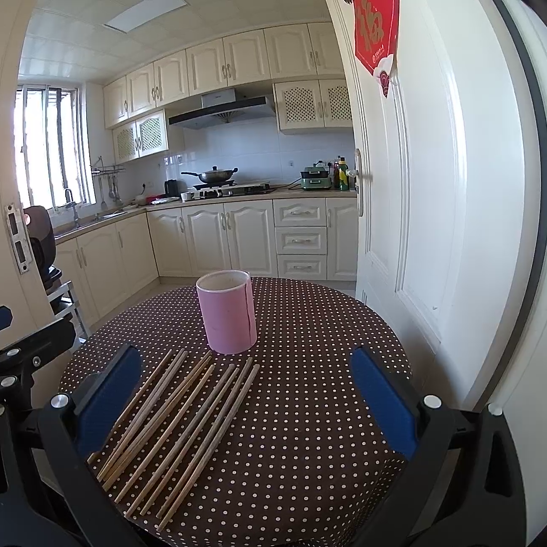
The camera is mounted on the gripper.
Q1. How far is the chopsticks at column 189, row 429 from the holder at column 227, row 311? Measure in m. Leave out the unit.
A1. 0.163

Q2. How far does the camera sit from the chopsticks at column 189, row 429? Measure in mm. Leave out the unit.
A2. 249

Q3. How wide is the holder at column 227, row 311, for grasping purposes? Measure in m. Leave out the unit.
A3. 0.074

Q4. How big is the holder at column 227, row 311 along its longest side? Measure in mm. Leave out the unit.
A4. 129

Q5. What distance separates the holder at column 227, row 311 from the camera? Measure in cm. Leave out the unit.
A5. 34.6

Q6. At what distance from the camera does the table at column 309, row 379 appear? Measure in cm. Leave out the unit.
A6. 31.0

